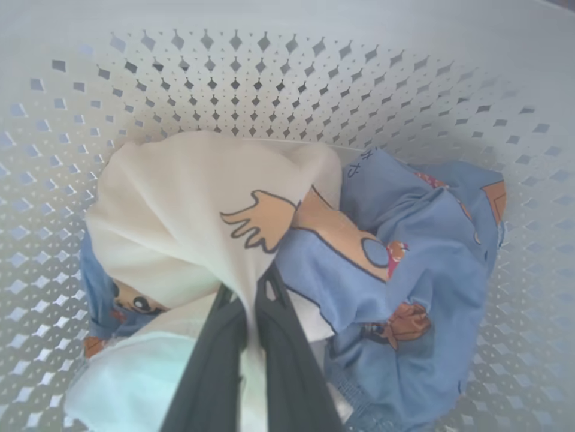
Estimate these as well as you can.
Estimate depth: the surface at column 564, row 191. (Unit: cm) 13.7 centimetres
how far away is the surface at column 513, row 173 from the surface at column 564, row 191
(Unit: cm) 2.3 centimetres
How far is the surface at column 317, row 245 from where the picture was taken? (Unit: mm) 119 millimetres
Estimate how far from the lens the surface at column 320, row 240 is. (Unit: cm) 12.0 centimetres
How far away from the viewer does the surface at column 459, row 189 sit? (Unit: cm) 14.7 centimetres
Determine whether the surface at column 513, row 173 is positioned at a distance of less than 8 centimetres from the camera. No
